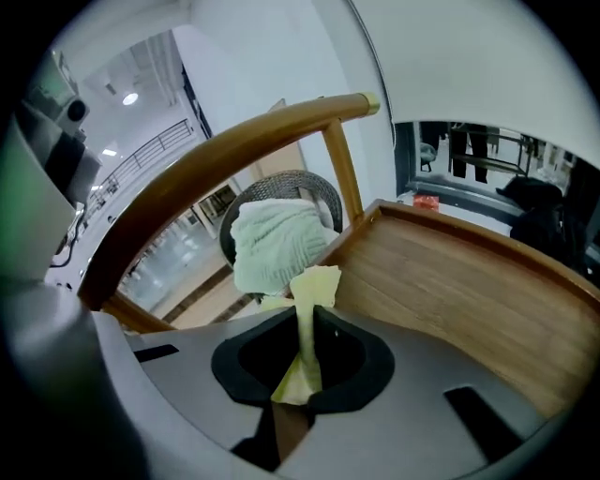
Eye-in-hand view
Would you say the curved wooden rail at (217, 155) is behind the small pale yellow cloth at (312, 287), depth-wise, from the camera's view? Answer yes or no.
no
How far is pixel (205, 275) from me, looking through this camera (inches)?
about 40.7in
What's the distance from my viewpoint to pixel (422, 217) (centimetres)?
about 12.1cm
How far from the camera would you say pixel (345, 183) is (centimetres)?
about 13.9cm
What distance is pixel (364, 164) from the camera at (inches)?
about 16.9in
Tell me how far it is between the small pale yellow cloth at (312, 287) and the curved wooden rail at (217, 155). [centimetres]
about 11.6cm
